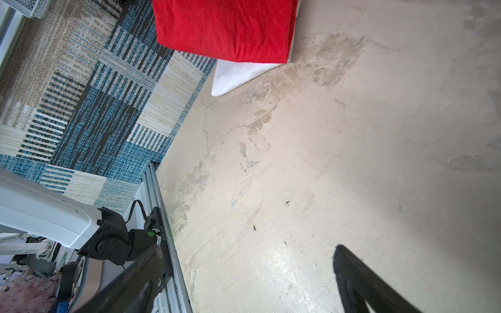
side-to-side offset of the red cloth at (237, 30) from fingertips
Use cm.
1.3 centimeters to the left
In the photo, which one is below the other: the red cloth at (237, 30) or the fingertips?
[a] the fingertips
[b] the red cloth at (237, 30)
a
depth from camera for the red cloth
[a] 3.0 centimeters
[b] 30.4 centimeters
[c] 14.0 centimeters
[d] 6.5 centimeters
b
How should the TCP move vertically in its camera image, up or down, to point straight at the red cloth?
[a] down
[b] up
b
